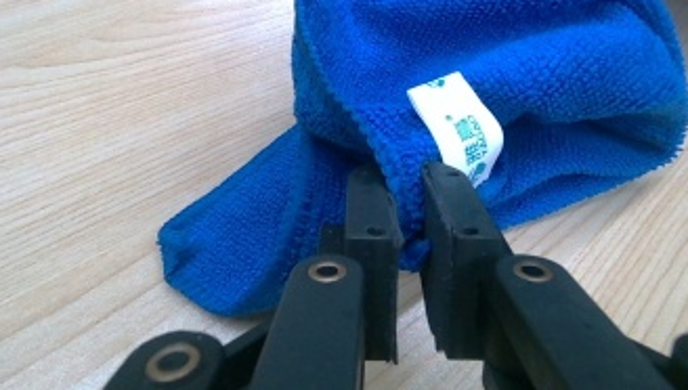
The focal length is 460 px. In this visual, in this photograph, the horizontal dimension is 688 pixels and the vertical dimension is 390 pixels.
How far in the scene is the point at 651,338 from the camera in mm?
135

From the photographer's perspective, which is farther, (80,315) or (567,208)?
(567,208)

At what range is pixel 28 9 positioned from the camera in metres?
0.196

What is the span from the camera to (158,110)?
171mm

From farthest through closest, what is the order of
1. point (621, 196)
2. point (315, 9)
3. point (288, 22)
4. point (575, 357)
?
point (288, 22) > point (621, 196) > point (315, 9) > point (575, 357)

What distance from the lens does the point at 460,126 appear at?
0.105 metres

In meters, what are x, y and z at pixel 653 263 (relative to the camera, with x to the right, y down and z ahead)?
(0.103, 0.023, 0.149)

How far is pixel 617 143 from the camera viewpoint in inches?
5.83

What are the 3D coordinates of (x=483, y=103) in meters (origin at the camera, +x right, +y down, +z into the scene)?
(0.035, -0.023, 0.112)

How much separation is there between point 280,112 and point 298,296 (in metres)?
0.118

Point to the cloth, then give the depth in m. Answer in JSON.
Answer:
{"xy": [498, 38], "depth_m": 0.120}

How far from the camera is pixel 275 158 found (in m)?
0.127

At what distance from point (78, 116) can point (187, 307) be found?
0.287 ft

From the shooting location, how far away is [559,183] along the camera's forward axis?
5.97 inches

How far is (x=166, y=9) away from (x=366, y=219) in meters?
0.168

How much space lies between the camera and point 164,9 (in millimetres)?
201

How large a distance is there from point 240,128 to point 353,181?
0.271ft

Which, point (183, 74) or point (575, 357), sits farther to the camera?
point (183, 74)
